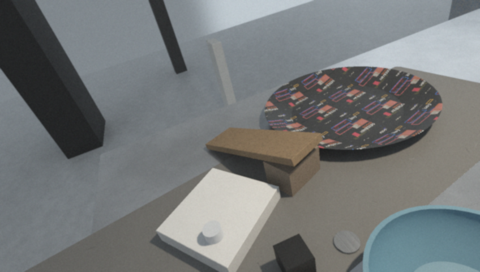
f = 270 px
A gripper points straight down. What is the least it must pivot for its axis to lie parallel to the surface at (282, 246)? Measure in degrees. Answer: 90
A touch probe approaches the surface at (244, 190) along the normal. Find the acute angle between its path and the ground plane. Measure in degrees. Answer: 90
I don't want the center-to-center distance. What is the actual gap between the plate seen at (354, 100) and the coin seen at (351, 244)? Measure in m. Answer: 0.101
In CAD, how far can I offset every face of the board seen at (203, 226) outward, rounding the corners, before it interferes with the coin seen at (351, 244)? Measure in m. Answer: 0.069
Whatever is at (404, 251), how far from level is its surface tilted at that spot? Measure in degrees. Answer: 39
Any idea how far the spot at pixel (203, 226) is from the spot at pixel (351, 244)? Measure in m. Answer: 0.138
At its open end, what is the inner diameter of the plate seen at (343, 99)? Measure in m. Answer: 0.243
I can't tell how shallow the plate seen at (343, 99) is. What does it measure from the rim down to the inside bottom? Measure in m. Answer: 0.018
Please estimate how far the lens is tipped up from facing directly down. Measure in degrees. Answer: 57
